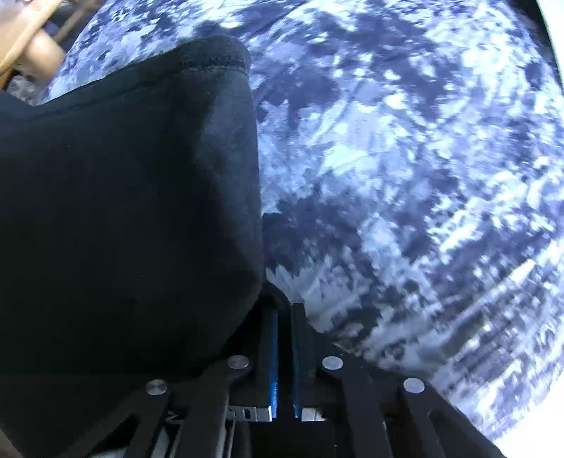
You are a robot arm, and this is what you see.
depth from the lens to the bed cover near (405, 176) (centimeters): 11.6
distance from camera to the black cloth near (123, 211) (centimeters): 10.1
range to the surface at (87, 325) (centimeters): 10.6
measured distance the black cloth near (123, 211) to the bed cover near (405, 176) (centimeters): 13.3
